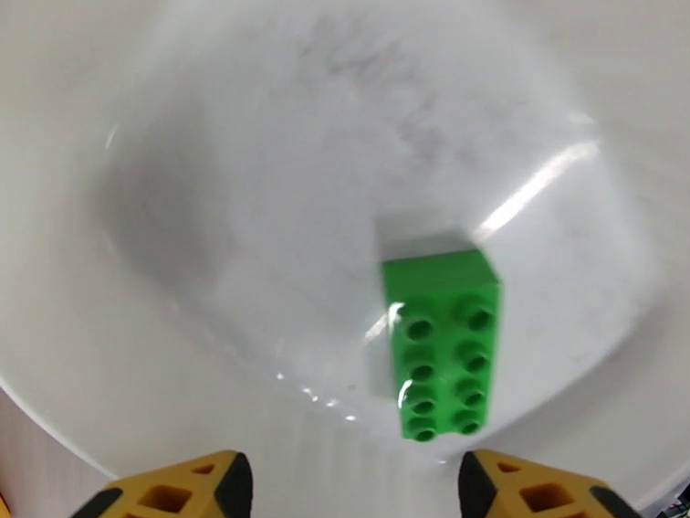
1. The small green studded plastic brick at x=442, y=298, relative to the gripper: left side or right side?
right
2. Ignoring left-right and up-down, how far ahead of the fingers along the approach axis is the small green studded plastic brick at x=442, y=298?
approx. 37 millimeters
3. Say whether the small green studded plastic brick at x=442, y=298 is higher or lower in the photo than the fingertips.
higher
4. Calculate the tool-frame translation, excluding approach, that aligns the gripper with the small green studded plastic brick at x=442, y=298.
right: 20 millimeters; up: 31 millimeters
